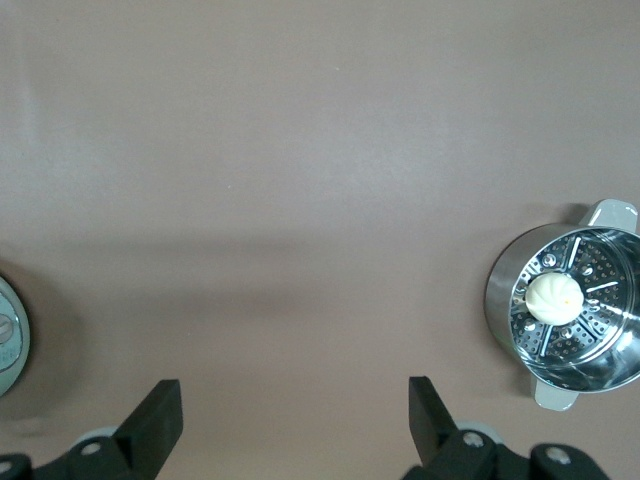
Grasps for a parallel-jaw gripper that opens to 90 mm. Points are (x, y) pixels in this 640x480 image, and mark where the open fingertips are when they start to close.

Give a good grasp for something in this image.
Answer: [[534, 322], [562, 270]]

